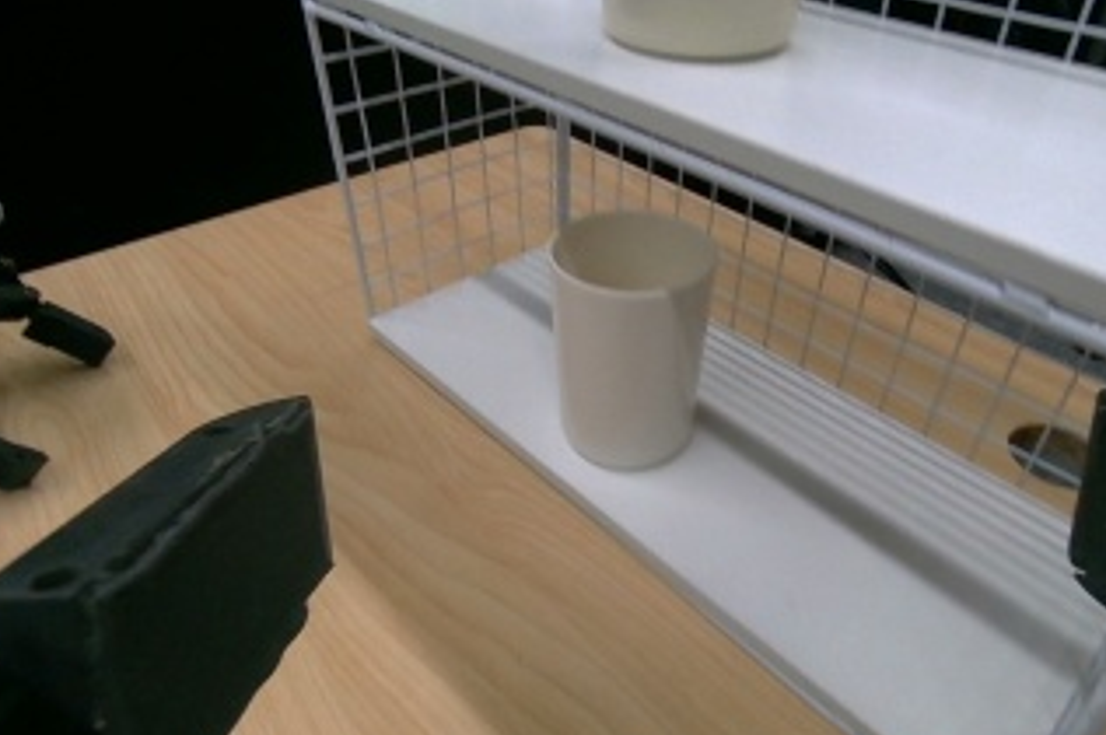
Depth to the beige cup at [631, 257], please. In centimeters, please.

35.5 centimetres.

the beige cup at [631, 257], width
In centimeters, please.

6.1 centimetres.

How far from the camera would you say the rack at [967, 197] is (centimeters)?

18.5 centimetres.

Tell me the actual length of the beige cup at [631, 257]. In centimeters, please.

11.6 centimetres.

